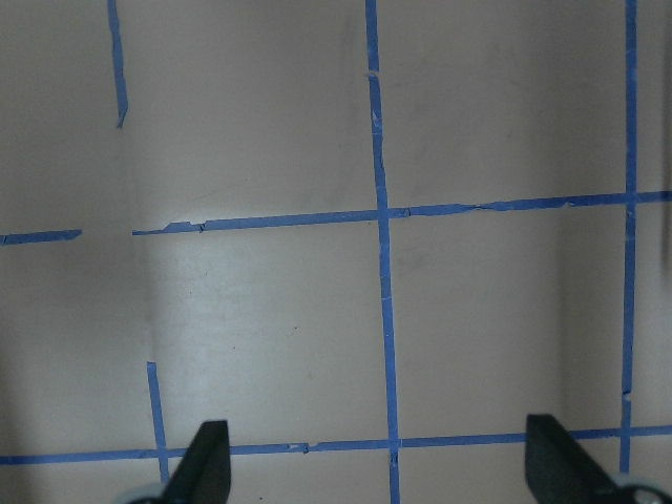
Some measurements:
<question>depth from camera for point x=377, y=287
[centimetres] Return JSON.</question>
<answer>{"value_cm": 45.4}</answer>
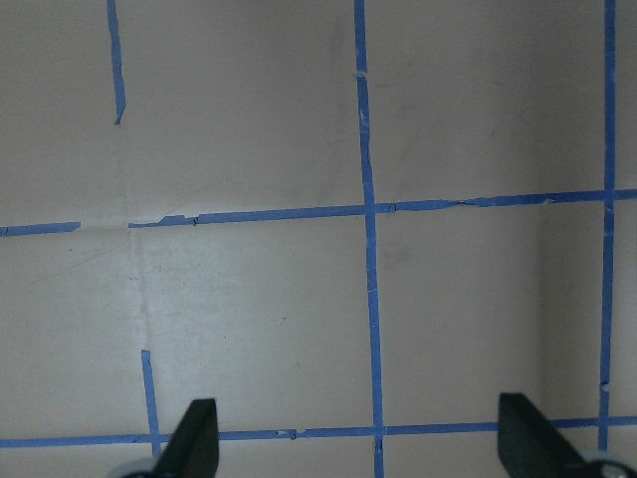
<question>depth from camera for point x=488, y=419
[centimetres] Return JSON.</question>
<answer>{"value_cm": 45.6}</answer>
